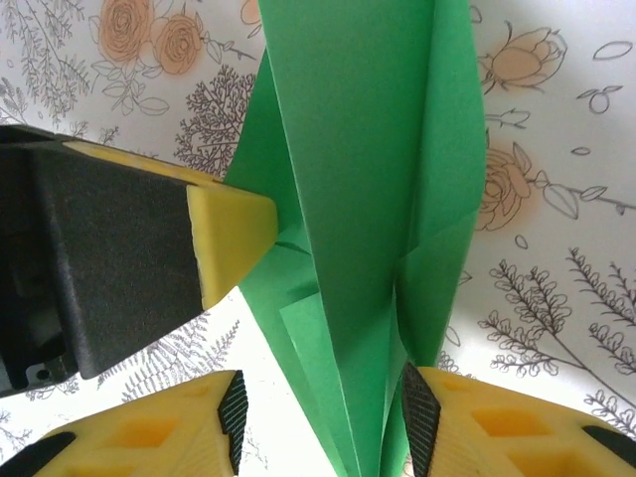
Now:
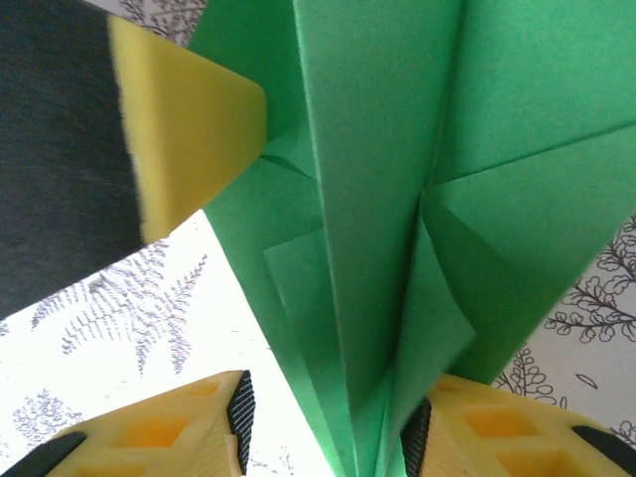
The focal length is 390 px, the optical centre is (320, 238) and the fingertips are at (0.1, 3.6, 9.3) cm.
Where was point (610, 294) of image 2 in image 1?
[532, 340]
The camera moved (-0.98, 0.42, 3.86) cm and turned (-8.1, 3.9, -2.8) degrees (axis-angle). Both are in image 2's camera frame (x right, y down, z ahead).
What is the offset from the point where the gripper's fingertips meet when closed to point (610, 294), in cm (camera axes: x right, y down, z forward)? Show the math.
Same point in image 1: (532, 340)
Lens distortion: small
Corrected for the turn = (532, 340) rotated by (8.1, -3.9, 2.8) degrees = (490, 289)
Disparity in x = 490 - 610 = -120 px
Pixels from centre = 490 - 320 = 170 px
Depth = (focal length × move right - pixels from centre × move ahead) / disparity = (390 × (-0.98) - 170 × 3.86) / (-120) = (-382.2 - 656.2) / (-120) = -1038.4 / (-120) = 8.7 cm
Right of the camera ≈ 6.6 cm
Down from the camera ≈ 1.3 cm
Offset = (right, down, depth) - fingertips = (6.6, 1.3, 8.7) - (0.1, 3.6, 9.3) = (6.5, -2.3, -0.6) cm
Between the fingers? no
